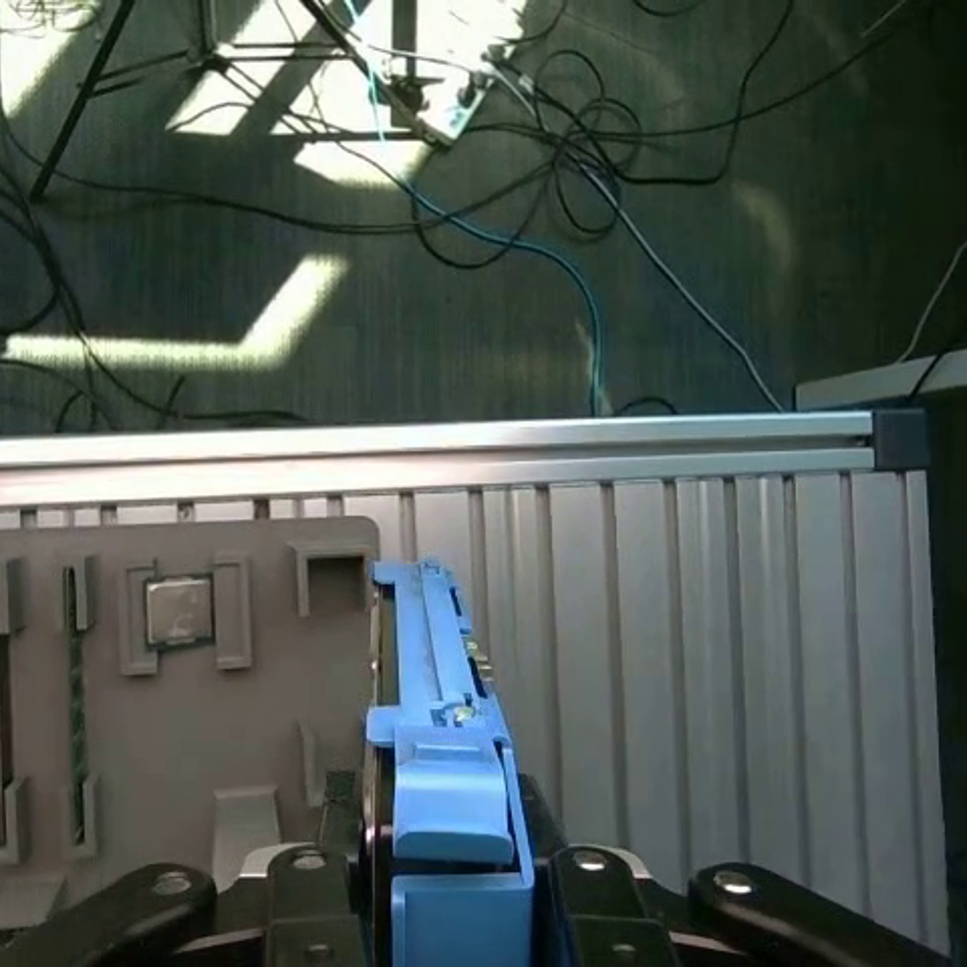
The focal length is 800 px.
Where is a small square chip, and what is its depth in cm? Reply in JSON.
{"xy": [182, 611], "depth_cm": 40.7}
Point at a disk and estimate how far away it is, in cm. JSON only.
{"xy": [432, 683], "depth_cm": 15.9}
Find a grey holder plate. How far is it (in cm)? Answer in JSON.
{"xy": [150, 683], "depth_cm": 40.9}
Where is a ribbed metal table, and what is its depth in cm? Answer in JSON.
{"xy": [714, 665], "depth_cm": 47.6}
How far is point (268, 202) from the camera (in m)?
1.266
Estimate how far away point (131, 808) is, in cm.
40.8
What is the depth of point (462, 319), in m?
1.322
